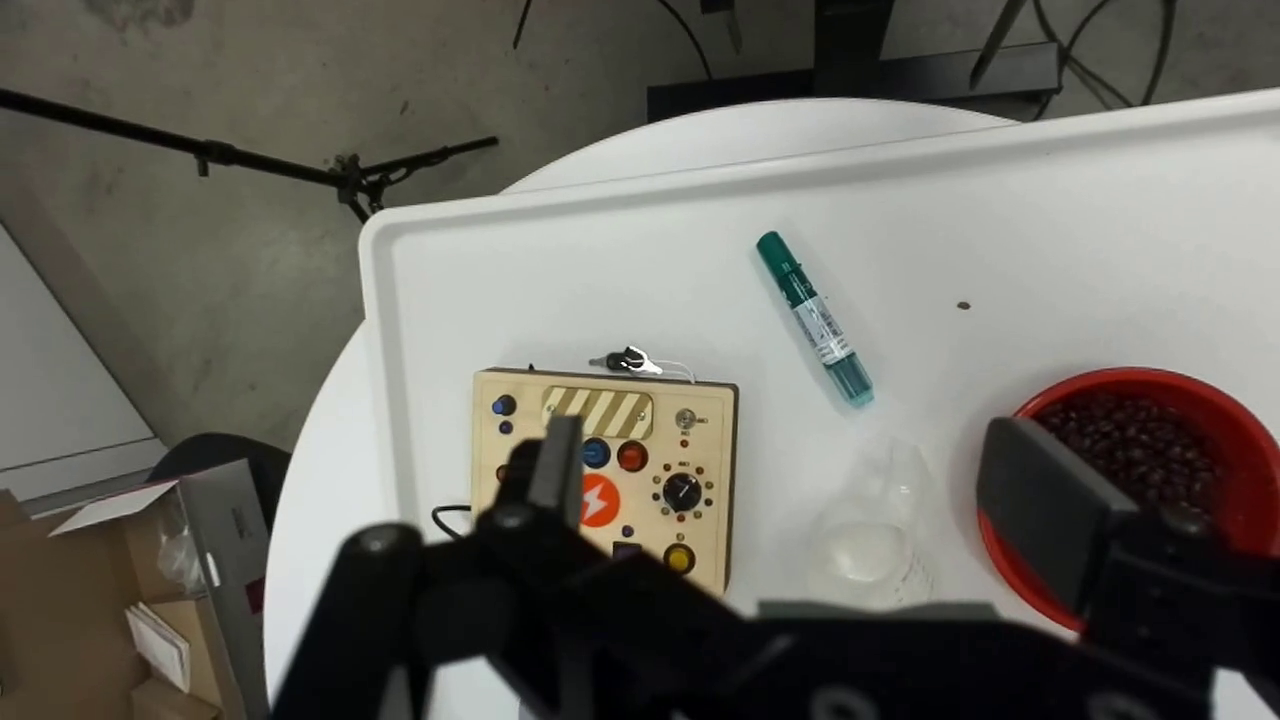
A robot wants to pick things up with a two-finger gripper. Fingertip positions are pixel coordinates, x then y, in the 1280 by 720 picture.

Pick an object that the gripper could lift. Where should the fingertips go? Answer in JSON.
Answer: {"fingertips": [[788, 334], [844, 301]]}

